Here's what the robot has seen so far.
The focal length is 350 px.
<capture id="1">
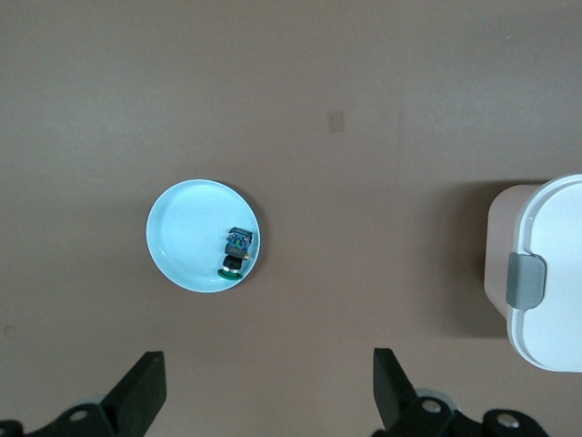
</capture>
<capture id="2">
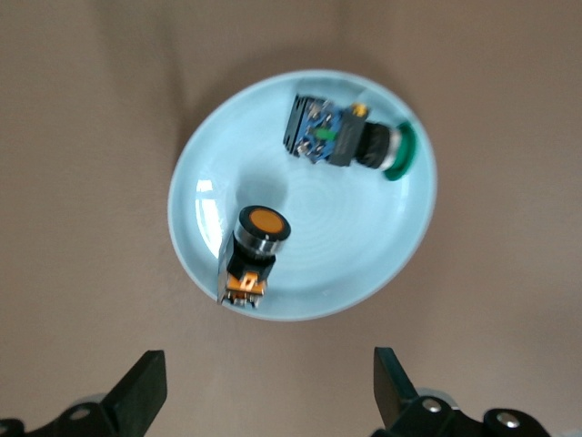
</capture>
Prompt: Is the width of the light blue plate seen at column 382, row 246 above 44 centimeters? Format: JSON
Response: {"estimate": false}

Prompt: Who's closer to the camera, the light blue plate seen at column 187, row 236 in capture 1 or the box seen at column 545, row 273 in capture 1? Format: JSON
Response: {"estimate": "box"}

